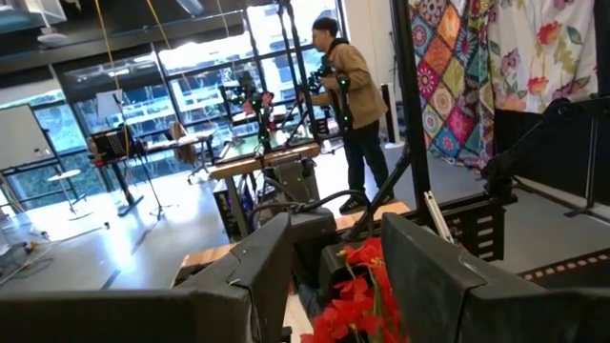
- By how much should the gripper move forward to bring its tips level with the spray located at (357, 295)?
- 11.4 centimeters
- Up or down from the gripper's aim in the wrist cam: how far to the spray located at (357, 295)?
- down: 13.0 centimeters
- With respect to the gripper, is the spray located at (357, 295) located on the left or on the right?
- right
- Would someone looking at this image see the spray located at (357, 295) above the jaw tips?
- no
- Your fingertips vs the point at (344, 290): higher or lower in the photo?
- higher
